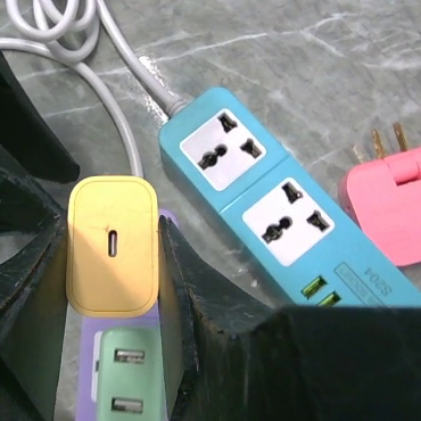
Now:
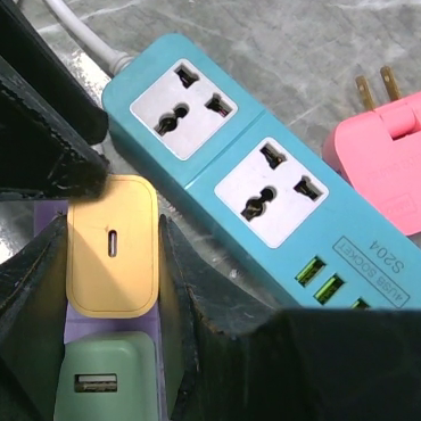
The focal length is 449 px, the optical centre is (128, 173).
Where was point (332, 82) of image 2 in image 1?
[352, 130]
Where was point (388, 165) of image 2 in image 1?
[391, 206]
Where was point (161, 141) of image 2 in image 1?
[202, 174]
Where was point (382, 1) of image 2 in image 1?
[404, 62]
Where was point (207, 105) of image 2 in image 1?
[242, 147]
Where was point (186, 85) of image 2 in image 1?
[226, 130]
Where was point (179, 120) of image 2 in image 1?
[218, 157]
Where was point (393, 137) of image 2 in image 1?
[397, 182]
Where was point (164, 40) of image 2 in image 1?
[211, 92]
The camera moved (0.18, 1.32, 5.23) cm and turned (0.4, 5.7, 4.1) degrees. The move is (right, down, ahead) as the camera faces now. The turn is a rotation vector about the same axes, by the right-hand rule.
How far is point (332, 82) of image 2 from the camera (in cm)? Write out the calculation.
In image 1: (352, 130)
Lens distortion: small
Corrected for the turn = (352, 130) rotated by (-0.4, -5.7, -4.1) degrees = (295, 121)
Disparity in y = 121 - 82 = 39 px
Pixels from centre = 121 - 173 = -52 px
Depth = (focal length * move down - pixels from centre * move ahead) / disparity = (449 * 1.32 - (-52) * 5.23) / 39 = (592.68 - (-271.96)) / 39 = 864.64 / 39 = 22.2 cm
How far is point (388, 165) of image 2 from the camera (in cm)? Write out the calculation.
In image 1: (391, 206)
Lens distortion: small
Corrected for the turn = (391, 206) rotated by (-0.4, -5.7, -4.1) degrees = (336, 191)
Disparity in x = 336 - 388 = -52 px
Pixels from centre = 336 - 128 = 208 px
Depth = (focal length * move right - pixels from centre * move ahead) / disparity = (449 * 0.18 - 208 * 5.23) / (-52) = (80.82 - 1087.84) / (-52) = -1007.02 / (-52) = 19.4 cm
